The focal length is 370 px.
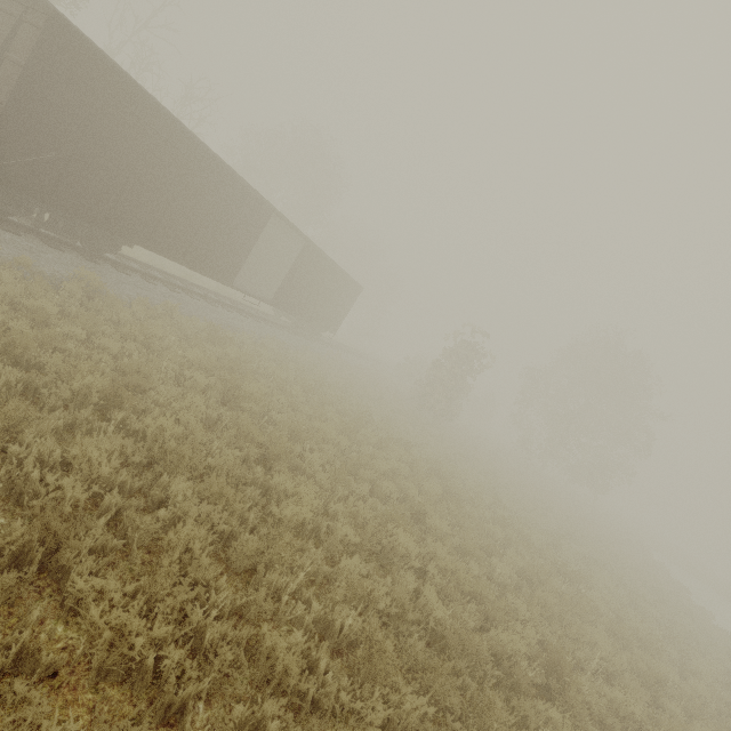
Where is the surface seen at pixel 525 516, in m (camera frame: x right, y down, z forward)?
(6.70, 6.32, 15.26)

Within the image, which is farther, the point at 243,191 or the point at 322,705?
the point at 243,191

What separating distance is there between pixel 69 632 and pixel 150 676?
822 mm

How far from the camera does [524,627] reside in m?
6.68

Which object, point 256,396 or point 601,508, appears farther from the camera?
point 601,508

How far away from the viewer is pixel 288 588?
14.1ft

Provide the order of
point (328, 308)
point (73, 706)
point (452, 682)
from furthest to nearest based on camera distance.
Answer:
point (328, 308), point (452, 682), point (73, 706)

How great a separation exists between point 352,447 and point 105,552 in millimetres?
7149

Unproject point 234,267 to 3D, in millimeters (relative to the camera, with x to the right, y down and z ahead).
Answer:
(-5250, -3920, 14672)

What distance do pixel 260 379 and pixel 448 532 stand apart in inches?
269

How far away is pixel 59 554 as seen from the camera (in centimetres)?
337

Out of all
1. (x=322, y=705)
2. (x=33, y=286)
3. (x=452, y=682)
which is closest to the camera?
(x=322, y=705)

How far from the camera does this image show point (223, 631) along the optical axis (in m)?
3.56

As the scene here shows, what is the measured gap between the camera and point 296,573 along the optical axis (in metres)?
4.96

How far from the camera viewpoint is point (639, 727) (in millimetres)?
6078

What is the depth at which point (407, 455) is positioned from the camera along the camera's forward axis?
492 inches

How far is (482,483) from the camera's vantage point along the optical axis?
15.7 metres

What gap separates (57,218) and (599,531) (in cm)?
3051

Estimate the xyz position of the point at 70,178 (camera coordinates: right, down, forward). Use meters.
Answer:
(-7.25, -4.59, 8.98)

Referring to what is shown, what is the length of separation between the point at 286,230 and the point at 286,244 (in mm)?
1523

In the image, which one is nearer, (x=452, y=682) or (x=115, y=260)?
(x=452, y=682)

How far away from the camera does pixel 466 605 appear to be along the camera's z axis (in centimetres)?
642
